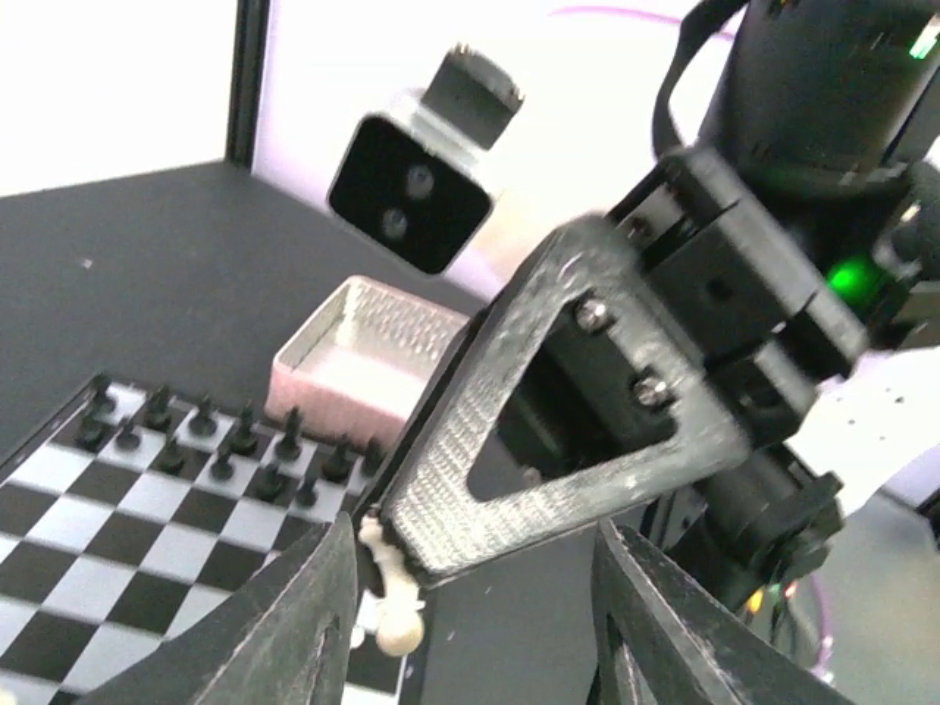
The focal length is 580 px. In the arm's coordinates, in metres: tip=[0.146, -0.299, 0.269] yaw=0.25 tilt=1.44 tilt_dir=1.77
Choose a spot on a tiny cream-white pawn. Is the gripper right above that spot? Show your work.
Tiny cream-white pawn: pixel (400, 632)
Going straight down, the gripper lands at: (471, 564)
Error right in the picture ≈ -0.007 m
Error up in the picture ≈ -0.004 m
Picture right, in the arm's axes = (cos(yaw), sin(yaw)) = (cos(0.25), sin(0.25)) = (0.969, 0.247)
Picture up, in the arm's axes = (-sin(yaw), cos(yaw)) = (-0.247, 0.969)
Move = error right × picture right + error up × picture up = -0.007 × (0.969, 0.247) + (-0.004) × (-0.247, 0.969) = (-0.006, -0.006) m
Target = tip + move = (0.146, -0.299) + (-0.006, -0.006) = (0.140, -0.305) m
Length of the move = √((-0.006)² + (-0.006)²) = 0.008 m
Lined up (within 0.02 m)? 0.008 < 0.02, so yes
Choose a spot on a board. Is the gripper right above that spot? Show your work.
Board: pixel (122, 551)
Going straight down, the gripper lands at: (471, 564)
Error right in the picture ≈ -0.133 m
Error up in the picture ≈ 0.143 m
Picture right, in the arm's axes = (cos(yaw), sin(yaw)) = (cos(0.25), sin(0.25)) = (0.969, 0.247)
Picture up, in the arm's axes = (-sin(yaw), cos(yaw)) = (-0.247, 0.969)
Move = error right × picture right + error up × picture up = -0.133 × (0.969, 0.247) + 0.143 × (-0.247, 0.969) = (-0.164, 0.106) m
Target = tip + move = (0.146, -0.299) + (-0.164, 0.106) = (-0.018, -0.193) m
Length of the move = √((-0.164)² + 0.106²) = 0.195 m
Lined up (within 0.02 m)? 0.195 ≥ 0.02, so no
